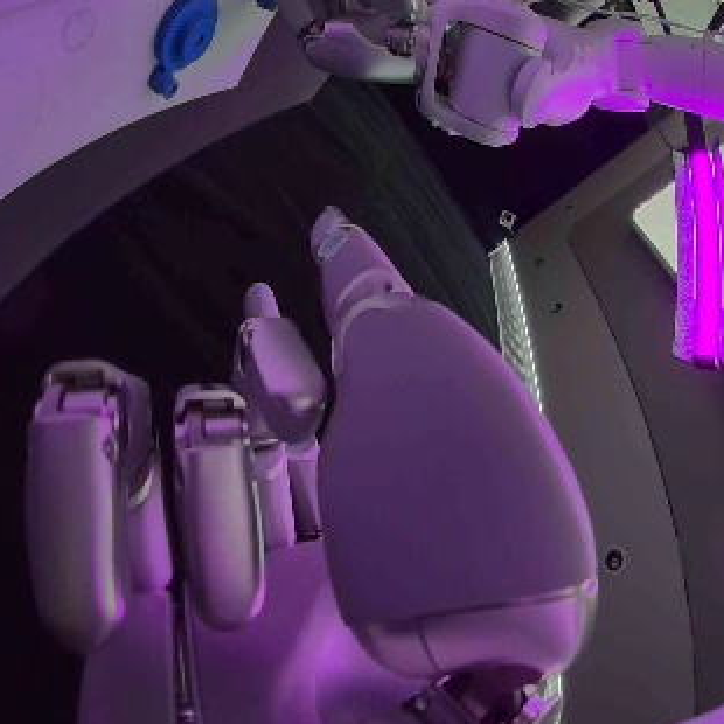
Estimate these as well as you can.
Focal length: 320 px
depth reading for the gear located at 183,31 = 0.16 m
the surface at 606,402 depth value = 1.26 m
how much farther the surface at 575,321 is than the surface at 587,407 = 0.29 m
the surface at 162,33 range from camera = 0.15 m
lens-to-surface at 568,351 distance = 1.57 m
depth reading for the surface at 585,206 = 1.97 m
